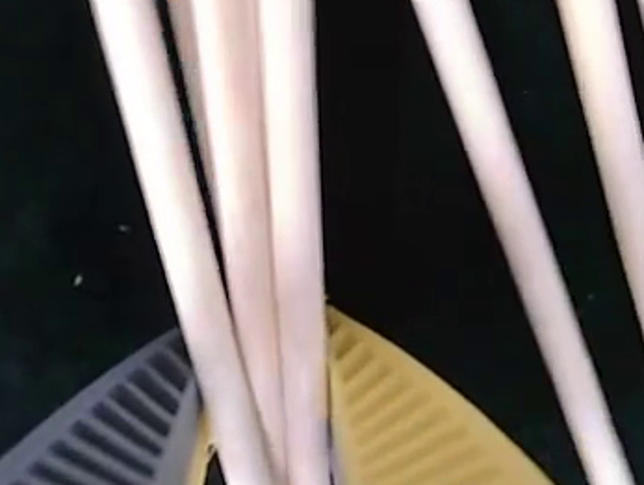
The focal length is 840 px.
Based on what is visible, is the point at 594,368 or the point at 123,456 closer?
the point at 123,456

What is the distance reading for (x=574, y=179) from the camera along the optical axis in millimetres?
123

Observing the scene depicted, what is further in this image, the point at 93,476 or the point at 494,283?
the point at 494,283

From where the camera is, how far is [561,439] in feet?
0.492

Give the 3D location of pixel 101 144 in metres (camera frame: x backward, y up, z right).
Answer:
(-0.115, 0.014, -0.030)

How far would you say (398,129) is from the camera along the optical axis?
0.117 meters

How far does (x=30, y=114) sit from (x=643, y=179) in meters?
0.086

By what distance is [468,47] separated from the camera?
0.110 metres

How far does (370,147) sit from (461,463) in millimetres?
45

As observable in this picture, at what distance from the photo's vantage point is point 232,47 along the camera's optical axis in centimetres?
9.9

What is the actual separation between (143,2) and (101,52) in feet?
0.058

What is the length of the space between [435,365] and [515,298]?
1.7cm

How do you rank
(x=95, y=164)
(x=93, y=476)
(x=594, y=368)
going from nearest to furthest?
(x=93, y=476) → (x=95, y=164) → (x=594, y=368)

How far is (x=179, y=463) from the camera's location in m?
0.101

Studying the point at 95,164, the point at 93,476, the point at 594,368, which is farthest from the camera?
the point at 594,368

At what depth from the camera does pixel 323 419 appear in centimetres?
12.2

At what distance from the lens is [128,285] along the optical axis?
127mm

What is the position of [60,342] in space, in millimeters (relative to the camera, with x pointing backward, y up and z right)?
(-132, -16, -41)

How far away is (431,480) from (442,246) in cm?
4.1

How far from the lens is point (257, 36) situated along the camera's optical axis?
0.100m

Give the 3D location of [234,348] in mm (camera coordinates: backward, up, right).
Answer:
(-115, -14, -12)

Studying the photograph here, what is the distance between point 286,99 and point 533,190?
0.141 ft

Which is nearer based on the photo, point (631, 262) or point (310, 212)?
point (310, 212)
